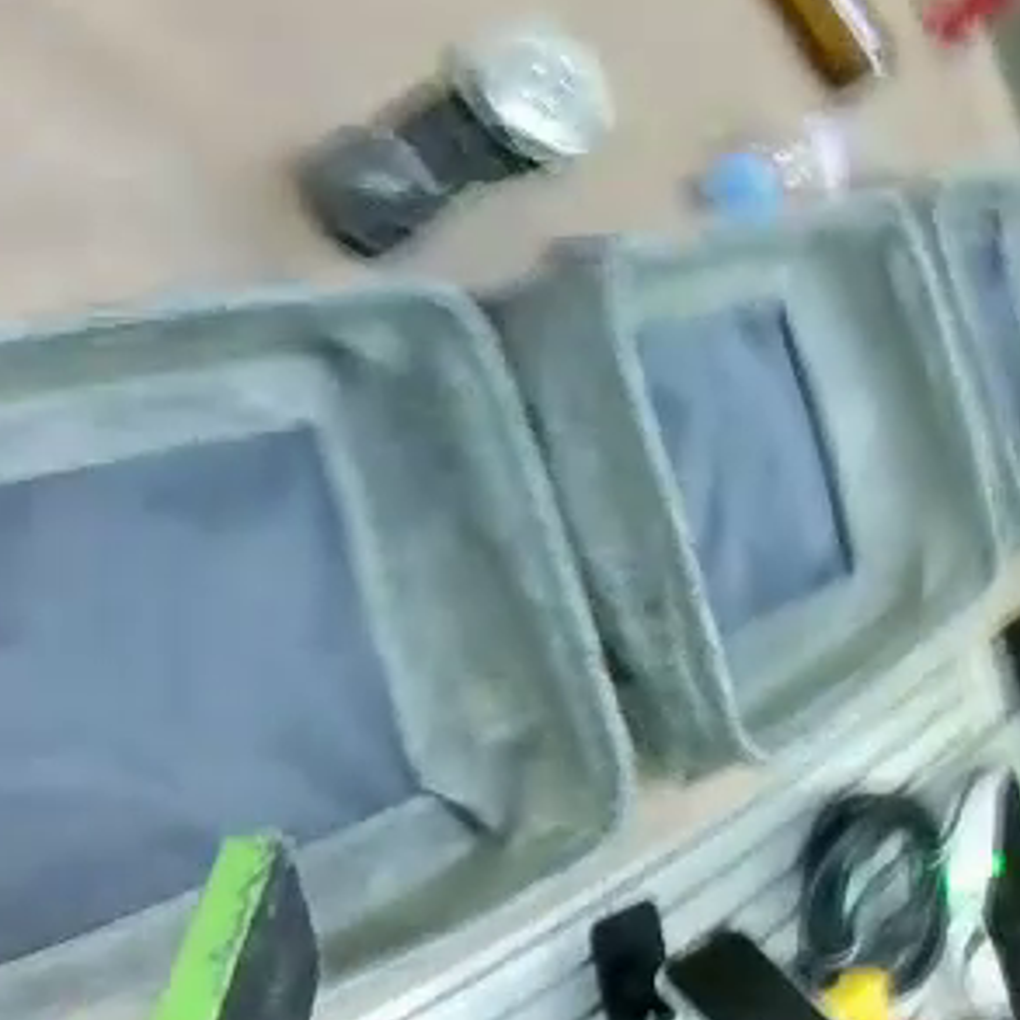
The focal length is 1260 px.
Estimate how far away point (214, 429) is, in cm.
47.4
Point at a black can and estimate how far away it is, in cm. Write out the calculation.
Location: (457, 137)
Edges: (424, 80), (477, 186)
Span in pixels = sqrt((477 - 424)^2 + (186 - 80)^2) = 119 px
True span ≈ 4.6 cm
Depth = focal length * true span / span in pixels = 1260 * 4.6 / 119 = 48.7 cm
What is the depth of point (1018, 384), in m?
0.88
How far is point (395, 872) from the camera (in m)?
0.48
